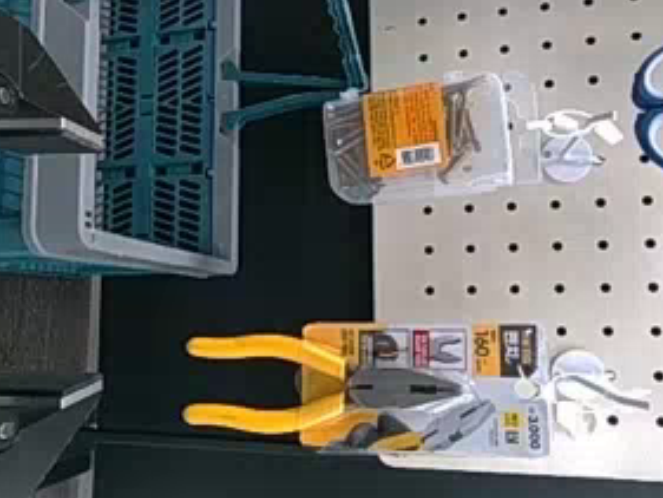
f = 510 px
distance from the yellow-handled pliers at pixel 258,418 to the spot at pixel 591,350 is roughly 26.4 centimeters
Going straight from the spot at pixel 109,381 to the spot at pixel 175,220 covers 18.8 centimeters.
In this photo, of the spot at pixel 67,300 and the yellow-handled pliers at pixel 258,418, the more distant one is the spot at pixel 67,300.
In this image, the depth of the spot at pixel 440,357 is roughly 32.3 centimeters.
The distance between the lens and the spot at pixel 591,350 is 40.3 centimeters.
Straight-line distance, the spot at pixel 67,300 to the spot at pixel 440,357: 35.5 centimeters.
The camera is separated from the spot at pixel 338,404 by 31.6 centimeters.
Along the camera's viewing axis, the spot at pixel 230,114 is 43.6 centimeters out.
